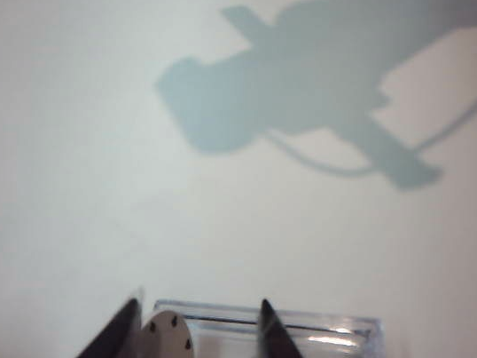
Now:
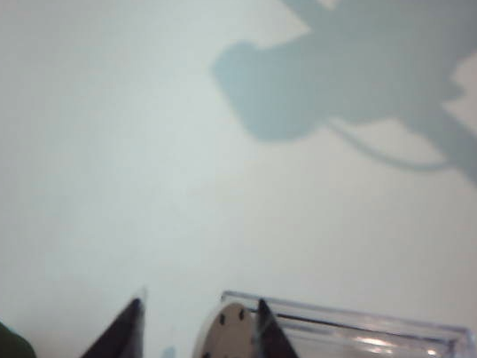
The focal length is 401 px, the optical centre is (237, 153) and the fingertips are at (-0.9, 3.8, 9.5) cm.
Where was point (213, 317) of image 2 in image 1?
[144, 325]
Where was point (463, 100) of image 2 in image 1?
[389, 109]
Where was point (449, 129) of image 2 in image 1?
[375, 136]
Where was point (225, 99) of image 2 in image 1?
[170, 113]
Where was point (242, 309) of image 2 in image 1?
[175, 316]
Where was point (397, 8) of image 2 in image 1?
[333, 23]
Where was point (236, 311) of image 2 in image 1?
[168, 318]
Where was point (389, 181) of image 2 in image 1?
[321, 187]
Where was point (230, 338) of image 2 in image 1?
[161, 344]
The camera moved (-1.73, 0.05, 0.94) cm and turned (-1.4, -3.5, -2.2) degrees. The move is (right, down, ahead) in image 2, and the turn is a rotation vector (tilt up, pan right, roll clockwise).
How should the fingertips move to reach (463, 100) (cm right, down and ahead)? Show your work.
In image 1: (389, 109)
Lens distortion: small
Without the rotation = (389, 109) rotated by (1.4, 3.5, 2.2) degrees = (420, 104)
Parallax in x = 420 − 463 = -43 px
Pixels from centre = 420 − 237 = 183 px
Depth = (focal length × move right − pixels from centre × move ahead) / parallax = (401 × (-1.73) − 183 × 0.94) / (-43) = (-693.73 − 172.02) / (-43) = -865.75 / (-43) = 20.1 cm
Right of the camera = (x − centre x) × depth / focal length = (463 − 237) × 20.1 / 401 = 11.3 cm
Down from the camera = (y − centre y) × depth / focal length = (100 − 153) × 20.1 / 401 = -2.7 cm
From the fingertips = (right, down, depth) − fingertips = (11.3, -2.7, 20.1) − (-0.9, 3.8, 9.5) = (12.2, -6.5, 10.6) cm
If I closed now, would that point be between the fingertips? no
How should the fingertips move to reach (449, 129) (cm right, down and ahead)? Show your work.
In image 1: (375, 136)
Lens distortion: small
Without the rotation = (375, 136) rotated by (1.4, 3.5, 2.2) degrees = (404, 132)
Parallax in x = 404 − 449 = -45 px
Pixels from centre = 404 − 237 = 167 px
Depth = (focal length × move right − pixels from centre × move ahead) / parallax = (401 × (-1.73) − 167 × 0.94) / (-45) = (-693.73 − 156.98) / (-45) = -850.71 / (-45) = 18.9 cm
Right of the camera = (x − centre x) × depth / focal length = (449 − 237) × 18.9 / 401 = 10.0 cm
Down from the camera = (y − centre y) × depth / focal length = (129 − 153) × 18.9 / 401 = -1.1 cm
From the fingertips = (right, down, depth) − fingertips = (10.0, -1.1, 18.9) − (-0.9, 3.8, 9.5) = (10.9, -4.9, 9.4) cm
If I closed now, would that point be between the fingertips? no
